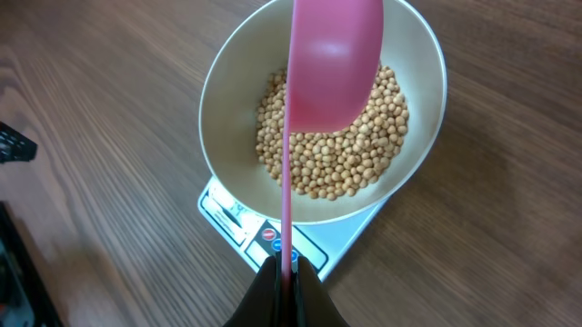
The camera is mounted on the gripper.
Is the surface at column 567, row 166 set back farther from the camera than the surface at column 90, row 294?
no

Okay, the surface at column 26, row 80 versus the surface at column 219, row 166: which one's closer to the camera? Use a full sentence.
Of the surface at column 26, row 80 and the surface at column 219, row 166, the lower depth value goes to the surface at column 219, row 166.

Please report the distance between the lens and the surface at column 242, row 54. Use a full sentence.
The surface at column 242, row 54 is at a depth of 9.4 inches.

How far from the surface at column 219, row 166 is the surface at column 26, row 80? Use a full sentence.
A straight line from the surface at column 26, row 80 to the surface at column 219, row 166 would be 21.7 inches long.

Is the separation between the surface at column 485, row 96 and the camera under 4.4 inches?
no

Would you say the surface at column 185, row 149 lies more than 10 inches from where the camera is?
yes

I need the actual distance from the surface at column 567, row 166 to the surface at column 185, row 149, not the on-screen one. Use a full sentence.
The actual distance between the surface at column 567, row 166 and the surface at column 185, row 149 is close to 14.2 inches.

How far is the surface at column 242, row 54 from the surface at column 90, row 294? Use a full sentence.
The actual distance between the surface at column 242, row 54 and the surface at column 90, row 294 is close to 14.1 inches.

